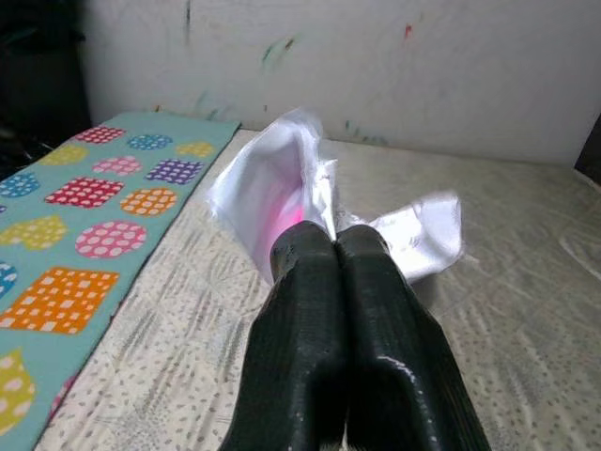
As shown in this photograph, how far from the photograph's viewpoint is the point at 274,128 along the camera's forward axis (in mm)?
133

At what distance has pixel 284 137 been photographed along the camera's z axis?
0.130 m

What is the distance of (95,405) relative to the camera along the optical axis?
468 millimetres

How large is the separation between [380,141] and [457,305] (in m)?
0.796

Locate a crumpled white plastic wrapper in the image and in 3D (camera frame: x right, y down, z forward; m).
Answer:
(273, 194), at (-0.010, -0.010, 0.131)

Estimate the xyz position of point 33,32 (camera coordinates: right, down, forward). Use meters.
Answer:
(-0.678, -0.483, 0.960)

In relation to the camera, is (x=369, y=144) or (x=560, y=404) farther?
(x=369, y=144)

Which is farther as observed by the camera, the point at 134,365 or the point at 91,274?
the point at 91,274

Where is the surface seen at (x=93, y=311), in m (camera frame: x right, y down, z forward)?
(-0.320, 0.135, 0.583)

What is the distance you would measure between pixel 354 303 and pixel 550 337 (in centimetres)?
72.0

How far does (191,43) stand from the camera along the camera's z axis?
1226 millimetres

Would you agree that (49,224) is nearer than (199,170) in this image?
Yes

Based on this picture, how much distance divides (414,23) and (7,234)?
1188mm

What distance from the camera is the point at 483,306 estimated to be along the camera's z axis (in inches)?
26.88

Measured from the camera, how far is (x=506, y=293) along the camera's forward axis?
0.721 metres

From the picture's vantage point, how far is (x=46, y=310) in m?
0.574

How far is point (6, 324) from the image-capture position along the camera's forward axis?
545 mm

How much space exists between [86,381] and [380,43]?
1.172 meters
